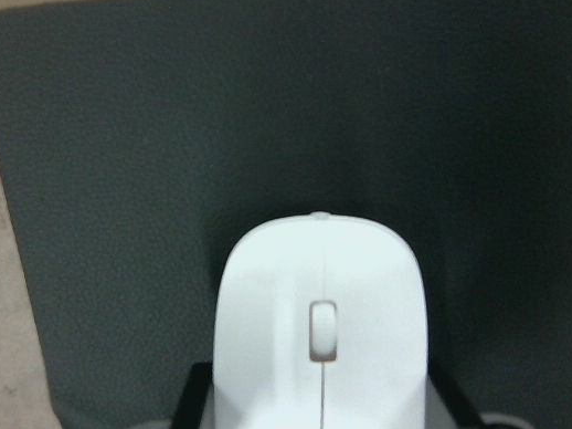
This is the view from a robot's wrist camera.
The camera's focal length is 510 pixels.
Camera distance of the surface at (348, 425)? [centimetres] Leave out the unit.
13.5
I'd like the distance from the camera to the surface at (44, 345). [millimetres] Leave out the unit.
156
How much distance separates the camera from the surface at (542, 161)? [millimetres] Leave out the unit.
144
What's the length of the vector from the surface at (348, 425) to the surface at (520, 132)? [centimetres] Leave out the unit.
9.2
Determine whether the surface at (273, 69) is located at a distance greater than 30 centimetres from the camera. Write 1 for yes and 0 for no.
0
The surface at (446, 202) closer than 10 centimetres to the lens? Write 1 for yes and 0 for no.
0
